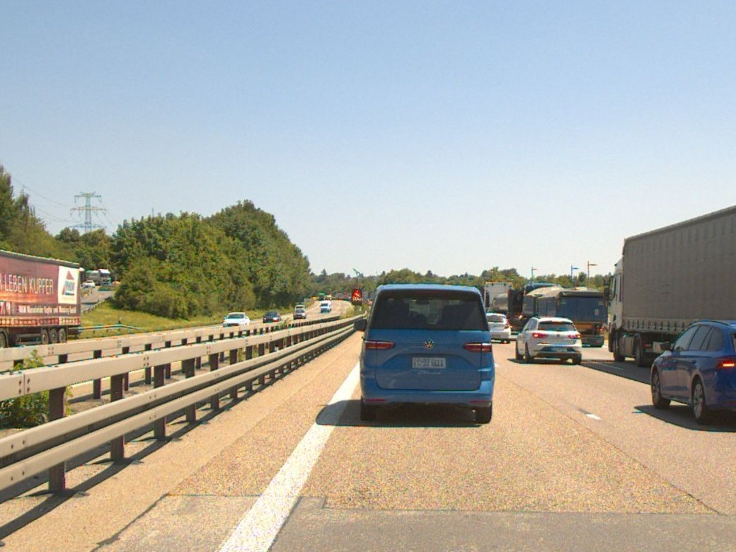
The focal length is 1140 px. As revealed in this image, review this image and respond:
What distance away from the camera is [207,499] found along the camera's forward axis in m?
9.24

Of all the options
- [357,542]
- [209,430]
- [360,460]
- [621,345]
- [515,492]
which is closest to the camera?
[357,542]

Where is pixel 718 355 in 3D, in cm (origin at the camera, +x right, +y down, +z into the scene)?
(492, 106, 1580)

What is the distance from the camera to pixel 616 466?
1154cm

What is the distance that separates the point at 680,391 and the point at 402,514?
10124 millimetres

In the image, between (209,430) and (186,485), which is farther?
(209,430)

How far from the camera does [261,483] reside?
1009 centimetres

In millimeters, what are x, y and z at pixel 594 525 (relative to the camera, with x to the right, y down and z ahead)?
(1646, 1722, 8177)

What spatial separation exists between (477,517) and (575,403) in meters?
11.4

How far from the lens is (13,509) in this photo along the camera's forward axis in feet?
28.8

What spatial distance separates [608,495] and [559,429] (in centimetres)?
556

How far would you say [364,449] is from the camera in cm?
1269

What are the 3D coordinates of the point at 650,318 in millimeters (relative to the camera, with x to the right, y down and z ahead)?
(8446, 1202, 33721)

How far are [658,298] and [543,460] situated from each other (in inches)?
859

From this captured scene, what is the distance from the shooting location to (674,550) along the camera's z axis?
7331 mm

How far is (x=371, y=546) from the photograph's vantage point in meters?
7.39

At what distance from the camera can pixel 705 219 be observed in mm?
28023

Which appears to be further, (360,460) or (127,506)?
(360,460)

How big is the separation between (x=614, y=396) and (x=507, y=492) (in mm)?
12067

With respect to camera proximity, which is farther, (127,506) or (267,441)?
(267,441)

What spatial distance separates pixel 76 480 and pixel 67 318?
44969 mm

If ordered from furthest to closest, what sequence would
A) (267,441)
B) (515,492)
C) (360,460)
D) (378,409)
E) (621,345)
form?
(621,345), (378,409), (267,441), (360,460), (515,492)

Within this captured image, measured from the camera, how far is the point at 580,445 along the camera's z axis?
43.8 feet
